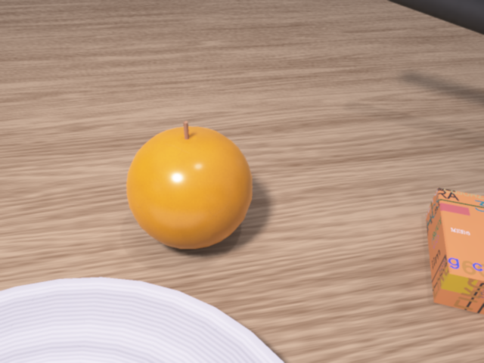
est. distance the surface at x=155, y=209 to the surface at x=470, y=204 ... 7.4 in
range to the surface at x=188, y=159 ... 8.1 in
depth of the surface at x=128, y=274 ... 9.0 in
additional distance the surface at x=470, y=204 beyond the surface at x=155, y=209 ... 1.4 in
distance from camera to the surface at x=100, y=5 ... 26.1 in
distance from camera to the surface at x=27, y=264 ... 9.2 in
